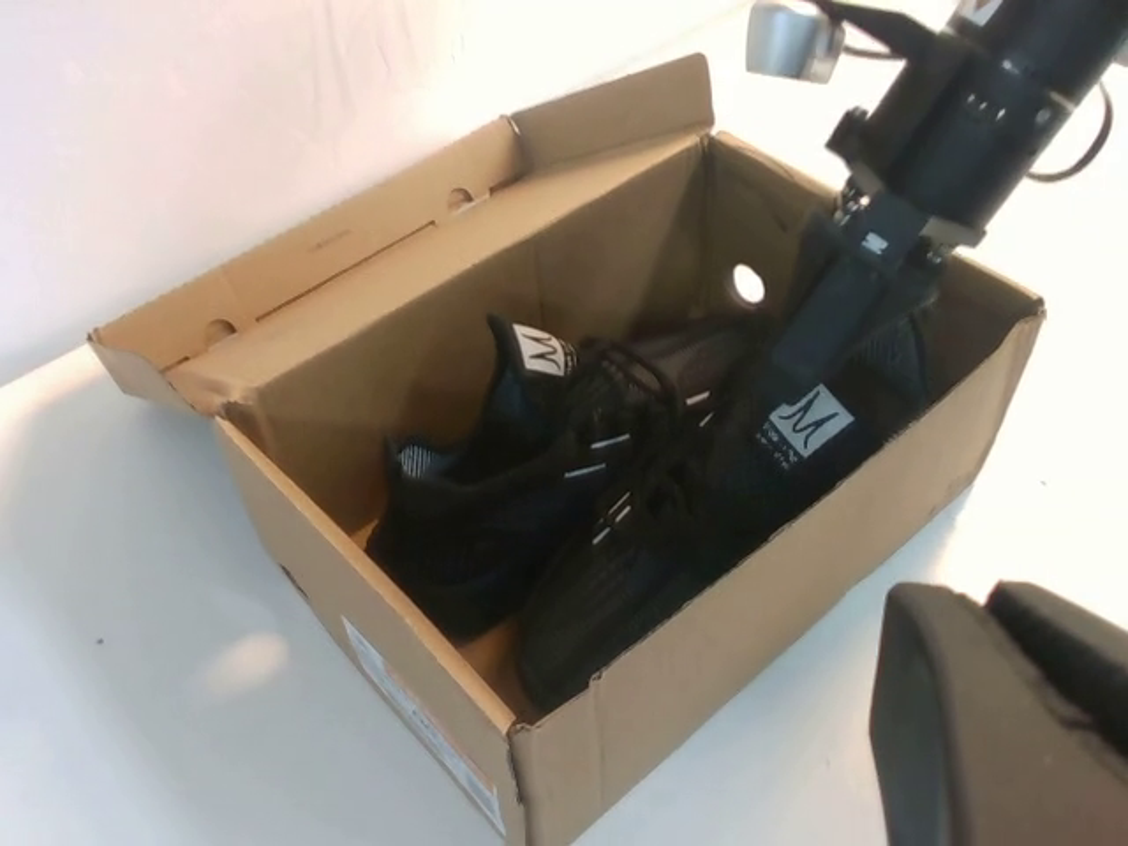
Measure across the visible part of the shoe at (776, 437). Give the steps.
True size ≈ 23.6 cm
Edge pixels: (519, 645), (918, 323)
Size in pixels = √((918 - 519)² + (645 - 323)²) = 513 px
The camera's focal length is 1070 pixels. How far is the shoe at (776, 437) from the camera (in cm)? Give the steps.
Distance = focal length × true size / size in pixels = 1070 × 23.6 / 513 = 49.2 cm
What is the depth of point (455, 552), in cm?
51.1
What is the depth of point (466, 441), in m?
0.536
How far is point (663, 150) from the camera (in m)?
0.620
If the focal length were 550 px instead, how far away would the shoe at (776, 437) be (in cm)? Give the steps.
Distance = focal length × true size / size in pixels = 550 × 23.6 / 513 = 25.3 cm
